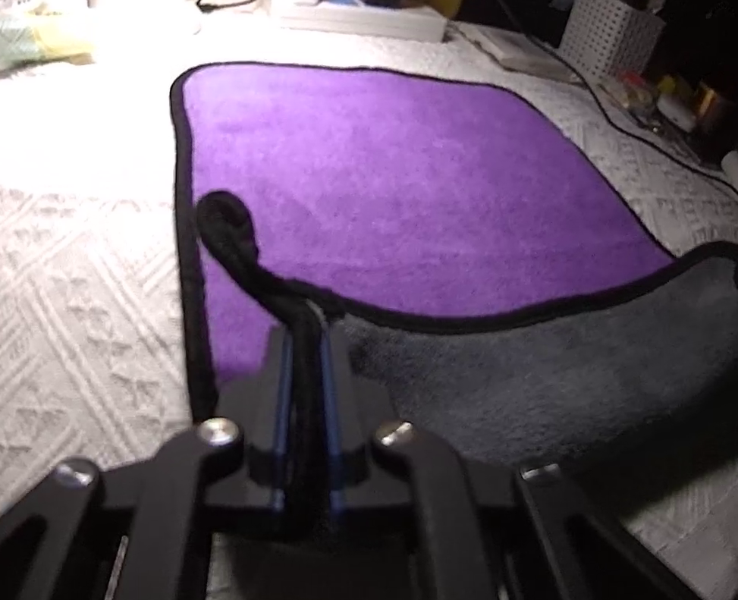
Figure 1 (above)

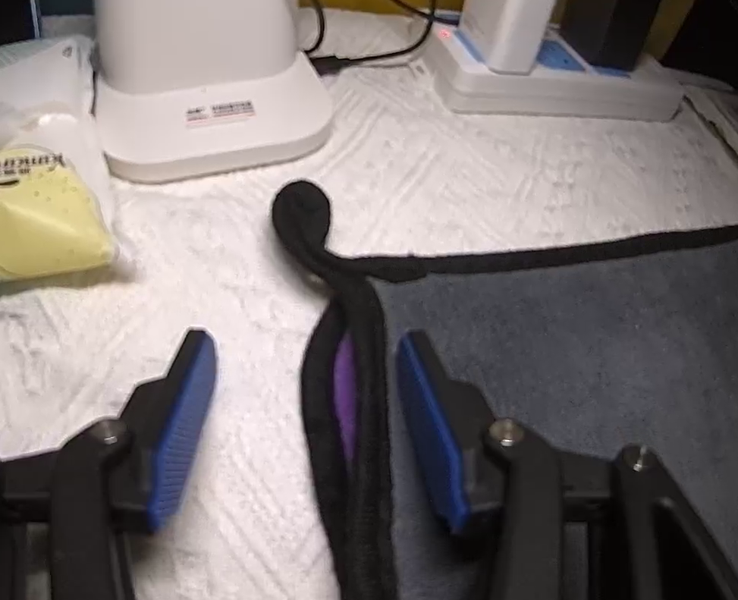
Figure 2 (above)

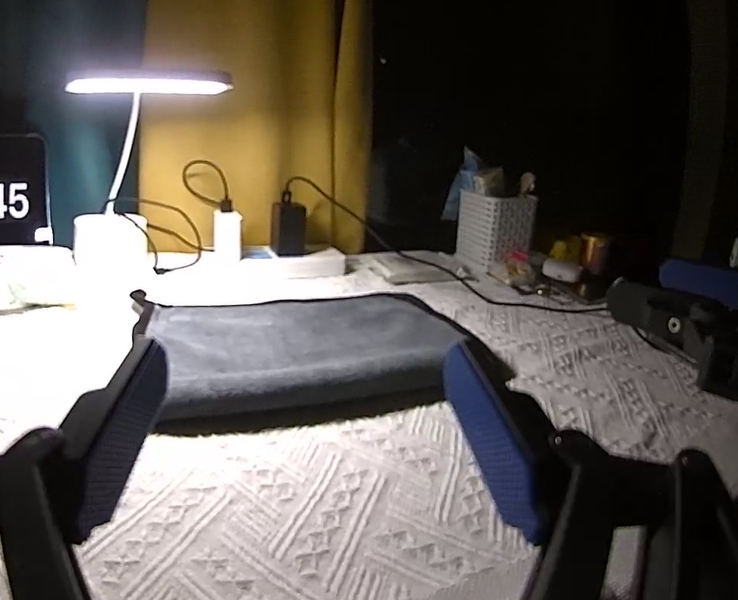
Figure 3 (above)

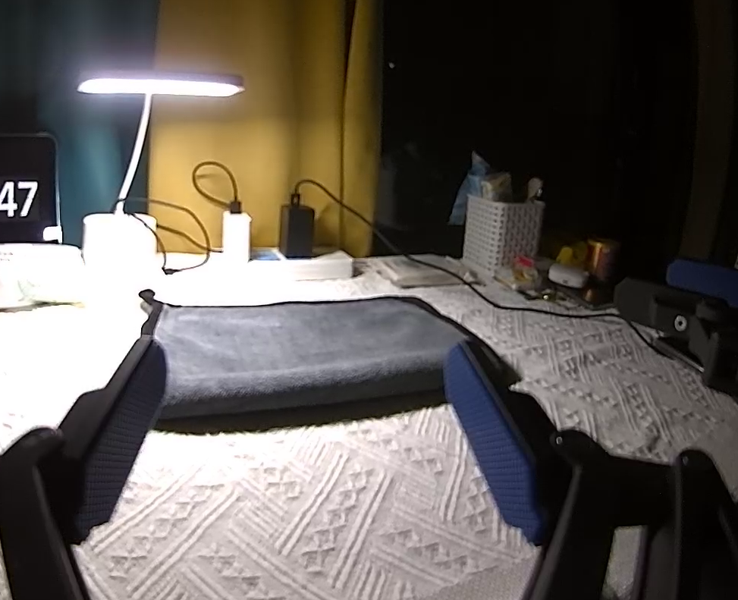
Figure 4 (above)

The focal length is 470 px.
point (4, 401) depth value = 9.7 inches
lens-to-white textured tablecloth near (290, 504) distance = 9.5 inches
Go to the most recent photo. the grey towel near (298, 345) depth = 16.0 inches
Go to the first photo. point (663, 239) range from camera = 11.6 inches
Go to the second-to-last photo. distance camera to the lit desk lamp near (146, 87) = 13.9 inches
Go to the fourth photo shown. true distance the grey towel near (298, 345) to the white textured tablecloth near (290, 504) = 7.2 inches
